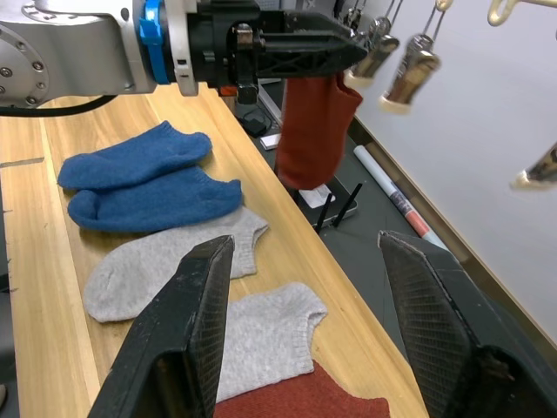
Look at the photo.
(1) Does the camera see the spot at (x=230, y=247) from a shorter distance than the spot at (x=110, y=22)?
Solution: yes
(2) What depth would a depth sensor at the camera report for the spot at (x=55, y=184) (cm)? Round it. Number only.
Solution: 40
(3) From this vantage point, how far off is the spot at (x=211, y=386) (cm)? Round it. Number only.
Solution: 7
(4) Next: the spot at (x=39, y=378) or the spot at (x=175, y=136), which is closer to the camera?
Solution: spot at (x=39, y=378)
